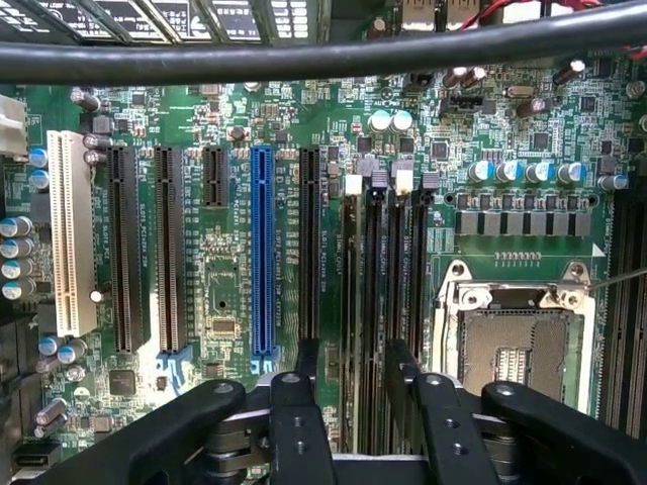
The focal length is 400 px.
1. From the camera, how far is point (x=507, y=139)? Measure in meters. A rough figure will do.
Around 0.18 meters.
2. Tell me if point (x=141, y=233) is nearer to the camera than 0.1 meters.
nope
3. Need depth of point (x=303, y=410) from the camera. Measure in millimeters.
It's about 95 millimeters away.
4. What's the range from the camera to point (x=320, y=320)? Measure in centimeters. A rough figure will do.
Point (x=320, y=320) sits about 18 centimeters away.
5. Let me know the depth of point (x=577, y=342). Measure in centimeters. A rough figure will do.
Point (x=577, y=342) sits about 19 centimeters away.
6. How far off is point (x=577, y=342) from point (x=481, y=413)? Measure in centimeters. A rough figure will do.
Around 11 centimeters, point to point.
